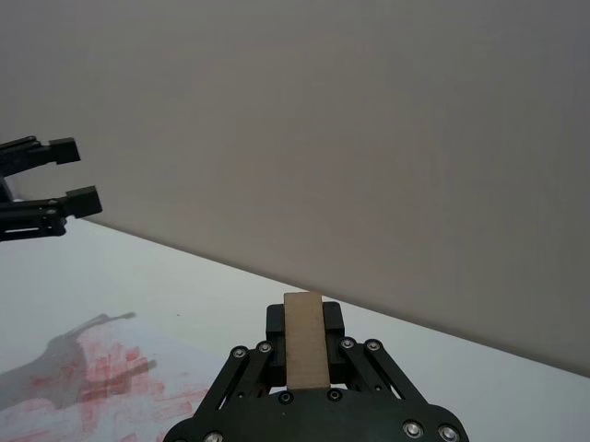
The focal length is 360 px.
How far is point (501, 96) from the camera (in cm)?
28.3
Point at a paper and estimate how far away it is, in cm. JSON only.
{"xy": [102, 391], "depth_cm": 32.2}
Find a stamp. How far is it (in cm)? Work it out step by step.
Pixel: (304, 351)
Edges: (285, 341), (326, 339)
Size in the image = sqrt((326 - 285)**2 + (341 - 339)**2) = 41 px
Real size ~ 1.7 cm
Distance = focal length * real size / size in the image = 360 * 1.7 / 41 = 14.9 cm
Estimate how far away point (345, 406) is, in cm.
10.4
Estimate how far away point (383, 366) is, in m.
0.132
